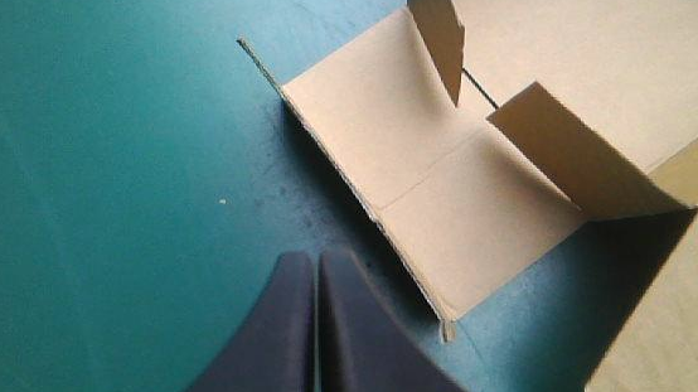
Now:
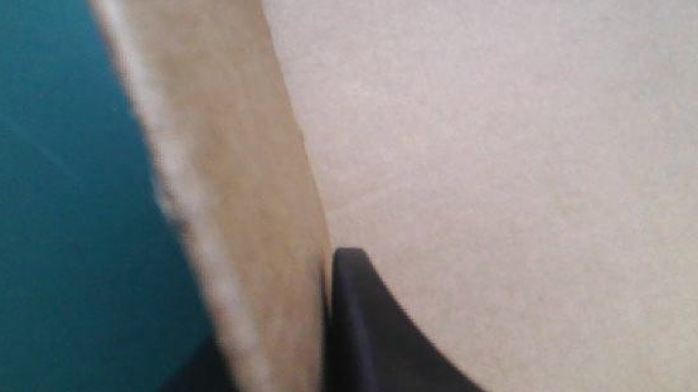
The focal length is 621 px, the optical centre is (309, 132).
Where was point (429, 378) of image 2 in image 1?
on the gripper
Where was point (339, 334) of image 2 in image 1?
on the gripper
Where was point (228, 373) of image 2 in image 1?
on the gripper
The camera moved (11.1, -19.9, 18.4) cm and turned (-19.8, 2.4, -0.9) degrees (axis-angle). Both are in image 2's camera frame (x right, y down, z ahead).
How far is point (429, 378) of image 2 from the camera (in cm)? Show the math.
In image 1: it moves with the camera, so can't triangulate
Depth: about 7.5 cm
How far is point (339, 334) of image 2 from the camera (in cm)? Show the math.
In image 1: it moves with the camera, so can't triangulate
Depth: about 9.8 cm
